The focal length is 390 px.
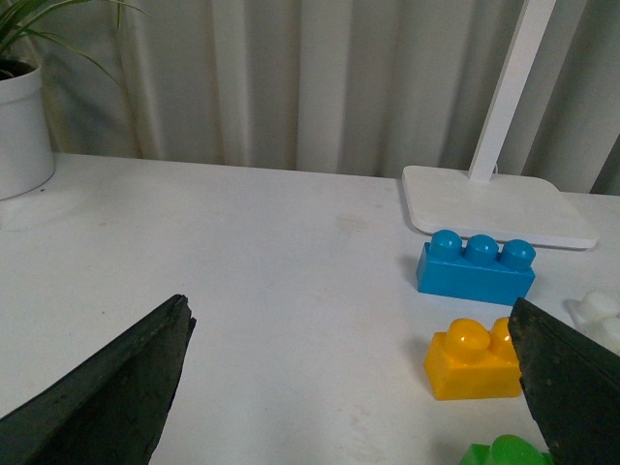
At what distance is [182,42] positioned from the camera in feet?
1.853

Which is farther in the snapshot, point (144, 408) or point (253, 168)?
point (253, 168)

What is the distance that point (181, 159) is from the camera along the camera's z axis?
0.660 metres

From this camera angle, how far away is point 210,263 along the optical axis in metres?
0.401

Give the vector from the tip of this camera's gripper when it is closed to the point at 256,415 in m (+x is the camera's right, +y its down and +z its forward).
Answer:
(-0.047, 0.102, 0.161)

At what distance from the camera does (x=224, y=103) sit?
0.595 m

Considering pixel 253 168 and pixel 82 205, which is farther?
pixel 253 168

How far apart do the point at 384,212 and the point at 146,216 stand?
0.298 metres

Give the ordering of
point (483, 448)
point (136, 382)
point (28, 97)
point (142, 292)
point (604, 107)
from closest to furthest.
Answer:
point (136, 382) → point (483, 448) → point (142, 292) → point (28, 97) → point (604, 107)

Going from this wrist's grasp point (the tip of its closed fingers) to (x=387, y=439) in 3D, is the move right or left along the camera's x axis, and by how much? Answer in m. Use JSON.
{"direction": "right", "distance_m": 0.040}

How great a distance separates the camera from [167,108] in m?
0.606

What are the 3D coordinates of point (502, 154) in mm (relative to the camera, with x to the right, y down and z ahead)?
(297, -129, 592)

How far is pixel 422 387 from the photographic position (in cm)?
28.6

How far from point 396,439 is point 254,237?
26.2cm

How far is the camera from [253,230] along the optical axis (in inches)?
18.00

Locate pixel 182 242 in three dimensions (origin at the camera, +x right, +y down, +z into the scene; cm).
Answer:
(-14.1, 0.5, 42.8)

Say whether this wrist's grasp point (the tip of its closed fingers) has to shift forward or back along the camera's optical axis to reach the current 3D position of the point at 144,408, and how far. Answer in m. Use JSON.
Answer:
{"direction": "back", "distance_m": 0.023}

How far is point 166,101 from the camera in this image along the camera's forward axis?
59.9cm

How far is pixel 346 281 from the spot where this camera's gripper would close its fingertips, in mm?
286

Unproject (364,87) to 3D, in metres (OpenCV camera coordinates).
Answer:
(0.084, -0.228, 0.585)

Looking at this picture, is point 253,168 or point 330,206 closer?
point 330,206

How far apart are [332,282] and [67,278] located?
0.257 m

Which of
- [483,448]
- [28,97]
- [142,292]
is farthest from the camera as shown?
[28,97]

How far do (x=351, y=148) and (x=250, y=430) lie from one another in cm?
48.2

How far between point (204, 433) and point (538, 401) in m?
0.221

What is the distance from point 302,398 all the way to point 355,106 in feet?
1.496

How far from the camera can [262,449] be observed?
243 mm
